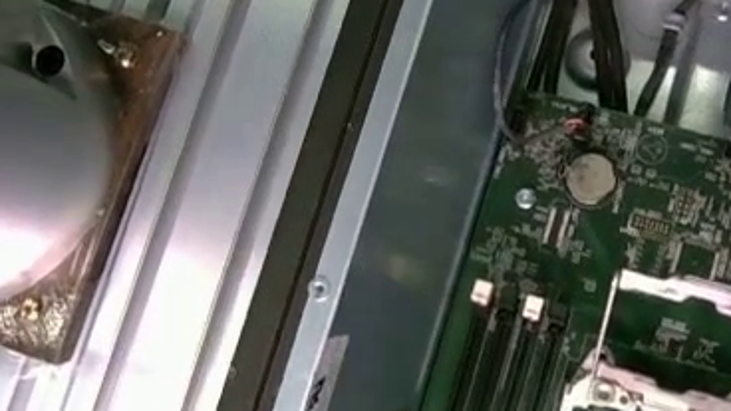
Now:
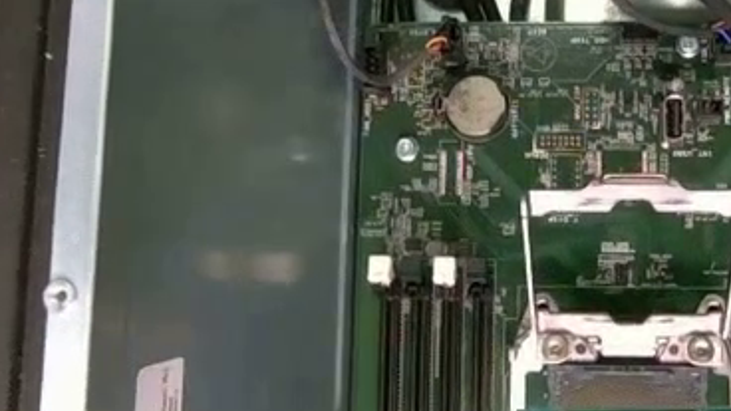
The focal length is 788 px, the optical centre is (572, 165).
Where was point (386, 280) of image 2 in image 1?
[484, 302]
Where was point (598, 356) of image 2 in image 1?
[637, 410]
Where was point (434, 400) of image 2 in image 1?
[494, 407]
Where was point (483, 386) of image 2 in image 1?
[537, 407]
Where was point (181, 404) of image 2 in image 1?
[339, 369]
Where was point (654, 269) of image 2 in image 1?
[701, 351]
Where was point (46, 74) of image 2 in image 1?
[346, 137]
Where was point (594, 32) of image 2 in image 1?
[702, 143]
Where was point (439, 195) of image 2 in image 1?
[541, 243]
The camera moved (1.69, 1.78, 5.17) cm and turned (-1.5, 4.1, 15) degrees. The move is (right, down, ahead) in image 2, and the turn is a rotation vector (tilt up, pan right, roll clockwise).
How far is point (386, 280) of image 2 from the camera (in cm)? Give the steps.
Match in image 1: (484, 302)
Lens distortion: small
With the camera's turn undone = (484, 302) rotated by (1.5, -4.1, -15) degrees = (464, 308)
Parallax in x = 464 - 386 = 78 px
Pixels from centre = 464 - 572 = -108 px
Depth = (focal length · move right - pixels from centre · move ahead) / parallax = (788 · 1.69 - (-108) · 5.17) / 78 = (1331.72 - (-558.36)) / 78 = 1890.08 / 78 = 24.2 cm
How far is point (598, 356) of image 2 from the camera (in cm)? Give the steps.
Match in image 1: (637, 410)
Lens distortion: small
With the camera's turn undone = (637, 410) rotated by (1.5, -4.1, -15) degrees = (638, 369)
Parallax in x = 638 - 598 = 40 px
Pixels from centre = 638 - 572 = 66 px
Depth = (focal length · move right - pixels from centre · move ahead) / parallax = (788 · 1.69 - 66 · 5.17) / 40 = (1331.72 - 341.22) / 40 = 990.5 / 40 = 24.8 cm
